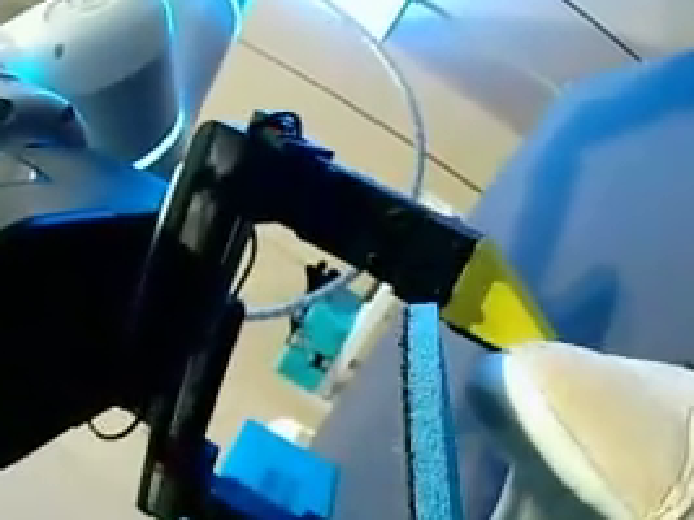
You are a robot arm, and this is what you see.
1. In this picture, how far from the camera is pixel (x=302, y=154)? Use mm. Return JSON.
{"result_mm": 134}
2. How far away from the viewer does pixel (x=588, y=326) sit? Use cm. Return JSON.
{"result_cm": 31.7}
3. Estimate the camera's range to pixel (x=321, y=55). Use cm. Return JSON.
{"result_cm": 204.9}
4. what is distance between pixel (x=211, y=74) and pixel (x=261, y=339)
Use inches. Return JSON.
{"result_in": 89.8}
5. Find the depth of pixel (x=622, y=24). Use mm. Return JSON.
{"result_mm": 1756}
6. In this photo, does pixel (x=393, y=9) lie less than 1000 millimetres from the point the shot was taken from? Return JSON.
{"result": false}
